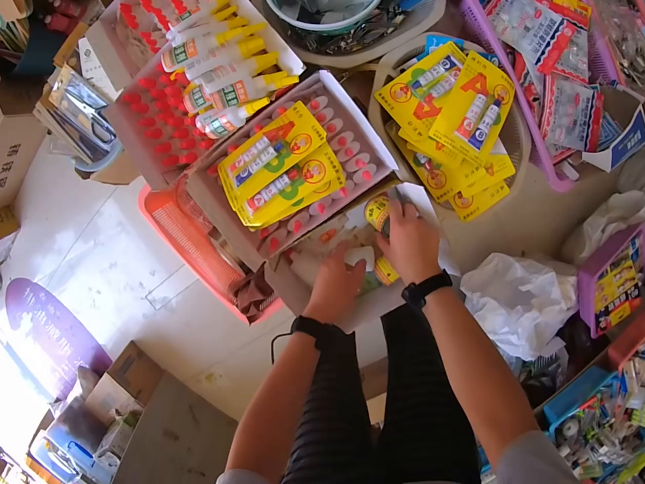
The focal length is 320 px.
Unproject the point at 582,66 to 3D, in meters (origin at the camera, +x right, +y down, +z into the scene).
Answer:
(0.485, -0.339, 0.373)

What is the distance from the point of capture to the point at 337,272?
0.446 m

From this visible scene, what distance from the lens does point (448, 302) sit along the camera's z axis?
1.222ft

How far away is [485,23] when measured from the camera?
358 mm

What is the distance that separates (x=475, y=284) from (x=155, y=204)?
1028 millimetres

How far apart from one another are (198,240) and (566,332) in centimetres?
150.5

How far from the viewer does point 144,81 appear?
1.282 feet

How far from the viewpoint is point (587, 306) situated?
0.826 metres

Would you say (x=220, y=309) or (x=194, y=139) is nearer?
(x=194, y=139)

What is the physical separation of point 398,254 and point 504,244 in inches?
33.77

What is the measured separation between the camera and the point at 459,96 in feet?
1.268

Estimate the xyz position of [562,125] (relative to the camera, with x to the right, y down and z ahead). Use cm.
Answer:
(43.4, -21.6, 42.5)

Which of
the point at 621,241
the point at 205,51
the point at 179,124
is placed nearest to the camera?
the point at 205,51

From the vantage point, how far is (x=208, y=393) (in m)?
1.284

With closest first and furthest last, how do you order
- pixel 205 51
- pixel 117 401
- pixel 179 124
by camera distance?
pixel 205 51 < pixel 179 124 < pixel 117 401

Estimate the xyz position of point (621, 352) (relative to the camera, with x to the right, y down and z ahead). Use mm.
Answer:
(1099, 423, 714)

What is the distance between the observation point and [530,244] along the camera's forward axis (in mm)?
1109

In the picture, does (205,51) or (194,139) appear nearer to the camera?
(205,51)

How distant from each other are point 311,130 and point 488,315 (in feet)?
2.706

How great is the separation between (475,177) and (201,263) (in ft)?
2.119

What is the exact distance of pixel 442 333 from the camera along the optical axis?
0.361 meters

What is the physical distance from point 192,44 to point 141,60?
0.754 feet

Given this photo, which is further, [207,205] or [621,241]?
[621,241]
